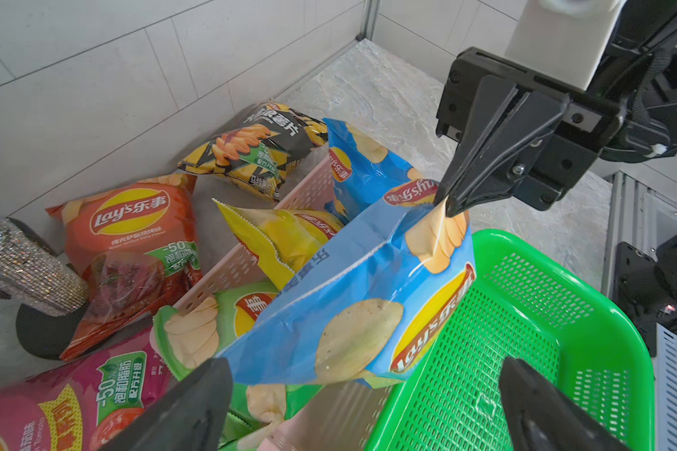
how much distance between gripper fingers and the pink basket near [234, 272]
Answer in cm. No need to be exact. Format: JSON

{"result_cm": 30}

